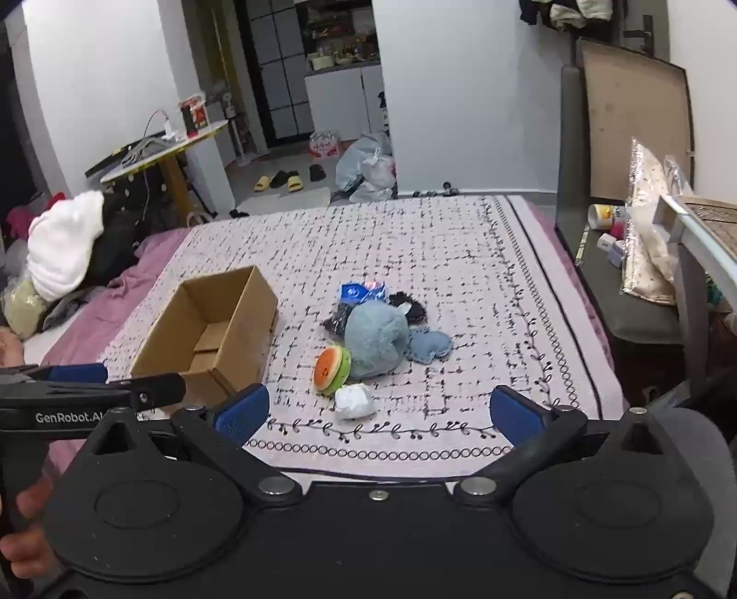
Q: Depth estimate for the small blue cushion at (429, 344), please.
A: 448 mm
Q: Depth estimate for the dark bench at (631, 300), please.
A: 486 mm
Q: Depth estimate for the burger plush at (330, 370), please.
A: 397 mm
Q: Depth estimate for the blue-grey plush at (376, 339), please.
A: 402 mm
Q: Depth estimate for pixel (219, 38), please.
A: 2332 mm
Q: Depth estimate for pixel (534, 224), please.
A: 644 mm
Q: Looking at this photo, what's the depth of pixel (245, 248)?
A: 762 mm
